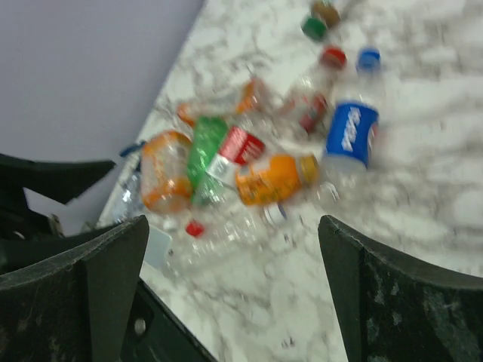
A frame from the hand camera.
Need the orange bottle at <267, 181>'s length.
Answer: Around 0.115 meters
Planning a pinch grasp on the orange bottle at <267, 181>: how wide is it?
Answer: Around 0.063 meters
